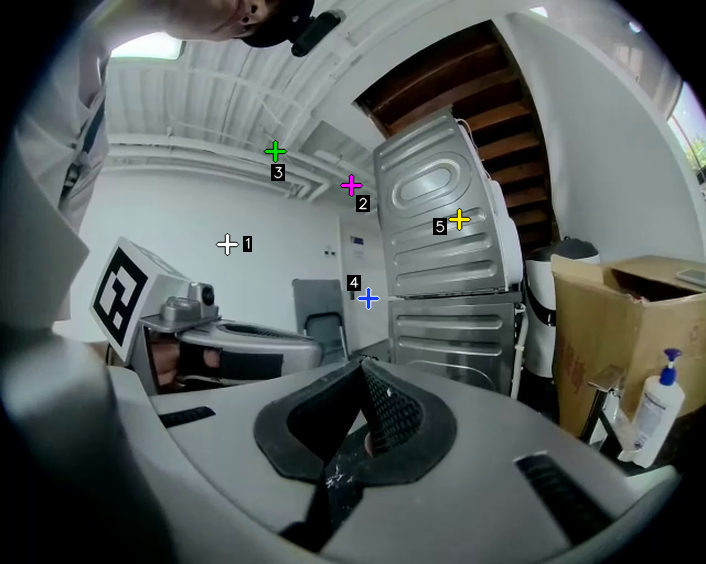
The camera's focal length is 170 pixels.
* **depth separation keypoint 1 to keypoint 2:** 0.88 metres
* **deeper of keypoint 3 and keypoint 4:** Keypoint 4
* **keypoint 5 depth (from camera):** 0.52 metres
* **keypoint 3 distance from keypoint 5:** 2.03 metres
